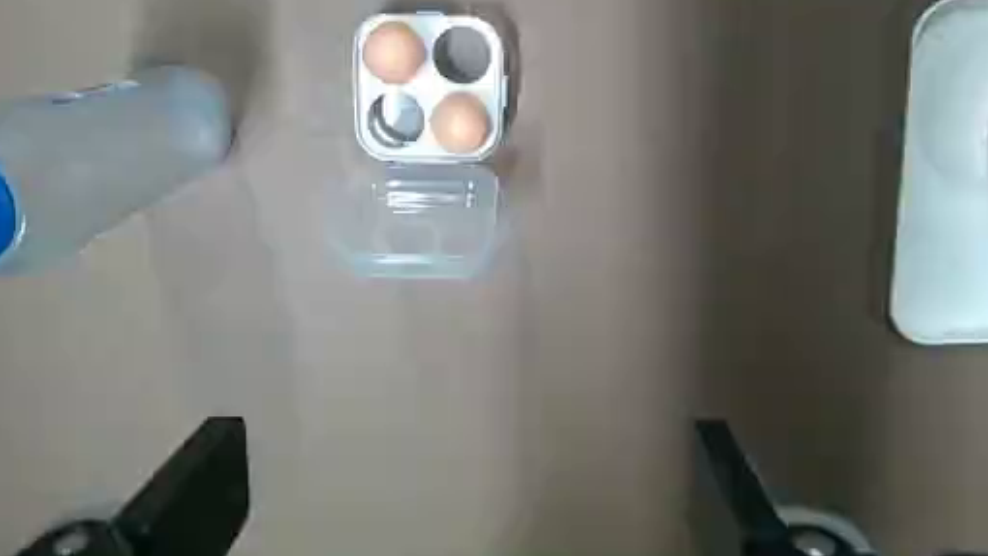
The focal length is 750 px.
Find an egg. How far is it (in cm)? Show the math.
Location: (394, 53)
Endpoints: (372, 31), (414, 73)
Size in the image = √((414 − 372)² + (73 − 31)²) = 59 px
Physical size ≈ 3.8 cm
Depth = focal length × physical size / size in the image = 750 × 3.8 / 59 = 48.3 cm
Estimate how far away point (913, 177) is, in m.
0.56
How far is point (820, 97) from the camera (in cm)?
54.6
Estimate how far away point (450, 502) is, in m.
0.64
